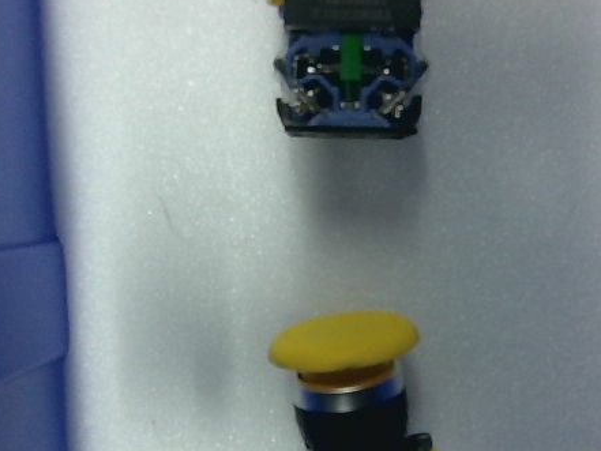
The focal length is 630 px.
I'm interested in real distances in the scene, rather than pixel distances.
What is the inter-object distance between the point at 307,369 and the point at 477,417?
0.060 m

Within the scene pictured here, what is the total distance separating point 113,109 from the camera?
0.608 ft

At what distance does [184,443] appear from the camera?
0.612 feet

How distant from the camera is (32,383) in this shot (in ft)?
0.551

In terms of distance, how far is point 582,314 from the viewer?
182mm

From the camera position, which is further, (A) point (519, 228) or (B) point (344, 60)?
(A) point (519, 228)

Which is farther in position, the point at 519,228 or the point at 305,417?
the point at 519,228

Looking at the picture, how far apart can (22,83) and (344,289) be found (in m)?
0.105

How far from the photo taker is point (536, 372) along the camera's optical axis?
0.601ft

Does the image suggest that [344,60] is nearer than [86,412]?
Yes

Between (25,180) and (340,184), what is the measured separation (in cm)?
8.6

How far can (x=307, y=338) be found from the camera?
0.172 m

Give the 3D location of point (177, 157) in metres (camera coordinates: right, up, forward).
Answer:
(-0.035, 0.020, 0.185)

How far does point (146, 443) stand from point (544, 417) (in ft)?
0.388

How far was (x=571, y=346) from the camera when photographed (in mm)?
182

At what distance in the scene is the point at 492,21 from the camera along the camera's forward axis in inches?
7.13

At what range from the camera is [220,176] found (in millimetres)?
185

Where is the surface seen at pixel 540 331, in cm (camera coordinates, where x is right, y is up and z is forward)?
(7.1, -3.1, 18.3)

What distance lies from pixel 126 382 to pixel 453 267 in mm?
102

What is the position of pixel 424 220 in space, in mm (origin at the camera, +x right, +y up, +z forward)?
(36, 2, 184)

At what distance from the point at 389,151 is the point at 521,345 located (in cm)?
6.9
